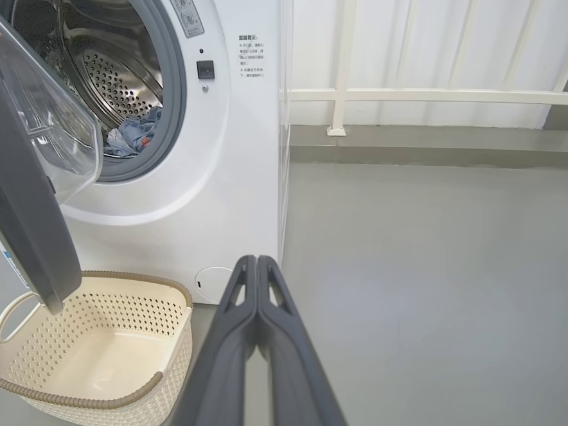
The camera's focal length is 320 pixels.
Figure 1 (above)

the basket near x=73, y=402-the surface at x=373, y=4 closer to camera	the basket near x=73, y=402
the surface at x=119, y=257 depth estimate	55.4 cm
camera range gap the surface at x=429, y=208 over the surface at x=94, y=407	66.3 cm
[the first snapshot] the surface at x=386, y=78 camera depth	118.7 cm
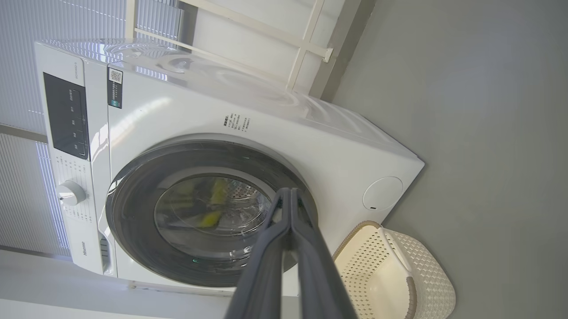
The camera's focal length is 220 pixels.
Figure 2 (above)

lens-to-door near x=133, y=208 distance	44.8 cm
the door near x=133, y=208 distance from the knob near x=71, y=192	13.0 cm
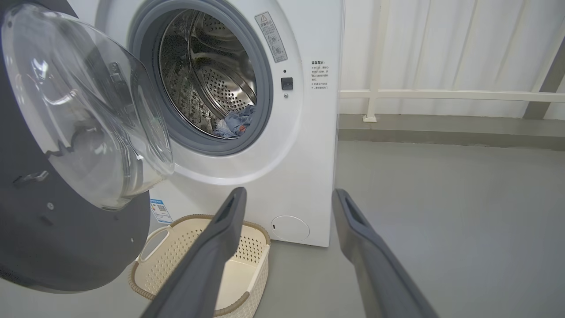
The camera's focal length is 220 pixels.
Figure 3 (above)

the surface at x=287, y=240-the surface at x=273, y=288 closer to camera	the surface at x=273, y=288
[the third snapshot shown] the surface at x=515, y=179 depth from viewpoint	81.6 cm
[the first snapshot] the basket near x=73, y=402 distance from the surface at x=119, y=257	26.9 cm
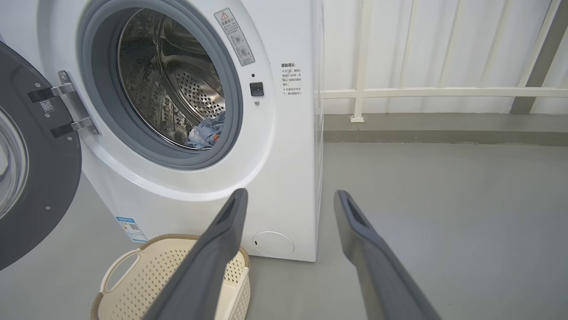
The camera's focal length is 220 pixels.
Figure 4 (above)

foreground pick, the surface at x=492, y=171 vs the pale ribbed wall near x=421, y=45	the surface at x=492, y=171
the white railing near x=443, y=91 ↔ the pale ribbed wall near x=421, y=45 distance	24.7 cm
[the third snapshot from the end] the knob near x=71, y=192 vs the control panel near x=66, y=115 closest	the control panel
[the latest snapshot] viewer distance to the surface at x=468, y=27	93.5 cm
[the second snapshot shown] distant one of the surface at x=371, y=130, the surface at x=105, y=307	the surface at x=105, y=307
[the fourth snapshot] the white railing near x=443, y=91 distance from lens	104.5 cm
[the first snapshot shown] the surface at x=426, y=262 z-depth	78.1 cm
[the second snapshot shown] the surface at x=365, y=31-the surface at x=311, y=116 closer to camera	the surface at x=311, y=116
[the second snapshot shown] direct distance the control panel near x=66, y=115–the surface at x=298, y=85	93.4 cm
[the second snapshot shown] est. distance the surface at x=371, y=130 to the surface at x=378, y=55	48.0 cm
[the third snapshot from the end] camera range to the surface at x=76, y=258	54.7 cm
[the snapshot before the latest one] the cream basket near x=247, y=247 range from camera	56.9 cm
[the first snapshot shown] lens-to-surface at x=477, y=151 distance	123.2 cm
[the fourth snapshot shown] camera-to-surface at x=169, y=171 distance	49.4 cm
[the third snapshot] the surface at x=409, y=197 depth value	77.8 cm
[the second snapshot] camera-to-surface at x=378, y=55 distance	88.1 cm
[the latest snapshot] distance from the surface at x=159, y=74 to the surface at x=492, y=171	127.1 cm
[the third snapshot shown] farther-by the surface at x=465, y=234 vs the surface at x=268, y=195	8.3 cm
